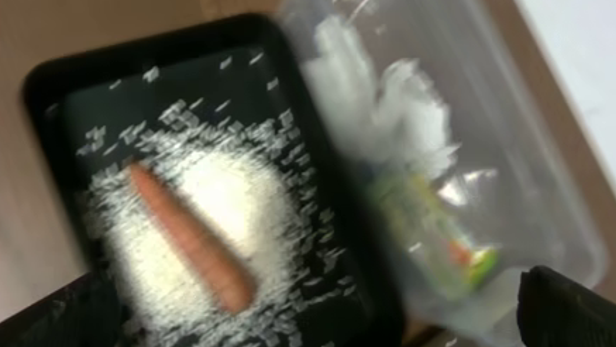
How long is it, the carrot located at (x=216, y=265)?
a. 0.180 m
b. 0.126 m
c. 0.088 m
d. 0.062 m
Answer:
b.
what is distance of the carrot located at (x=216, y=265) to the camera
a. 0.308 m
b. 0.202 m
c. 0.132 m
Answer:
a.
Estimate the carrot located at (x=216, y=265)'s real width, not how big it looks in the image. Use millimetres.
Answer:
25 mm
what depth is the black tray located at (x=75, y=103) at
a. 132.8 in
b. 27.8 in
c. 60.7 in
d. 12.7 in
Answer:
d.
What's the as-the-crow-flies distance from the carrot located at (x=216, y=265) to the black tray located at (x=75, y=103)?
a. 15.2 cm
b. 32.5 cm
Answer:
a.
